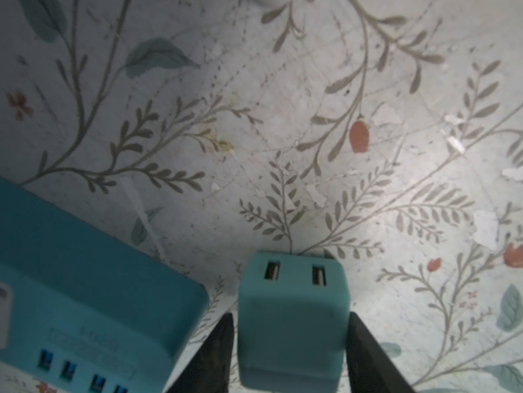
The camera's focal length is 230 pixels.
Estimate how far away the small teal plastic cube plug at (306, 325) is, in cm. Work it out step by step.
Real size ~ 3.9 cm
Endpoints: (237, 318), (347, 330)
Size in pixels = sqrt((347 - 237)**2 + (330 - 318)**2) = 111 px
Distance = focal length * real size / size in pixels = 230 * 3.9 / 111 = 8.1 cm
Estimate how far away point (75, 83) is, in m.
0.085
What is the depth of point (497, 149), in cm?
8.0
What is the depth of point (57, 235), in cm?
9.1
